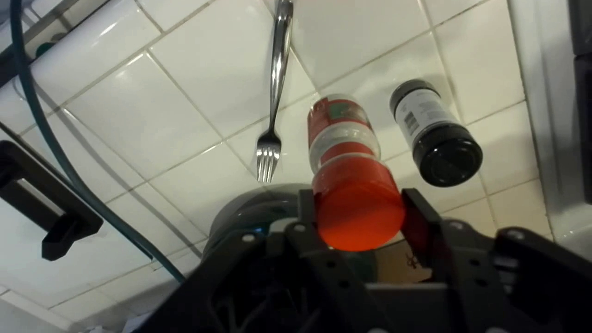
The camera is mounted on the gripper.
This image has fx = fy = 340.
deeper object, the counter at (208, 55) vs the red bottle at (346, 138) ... counter
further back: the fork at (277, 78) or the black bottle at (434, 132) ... fork
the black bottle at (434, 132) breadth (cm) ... 4
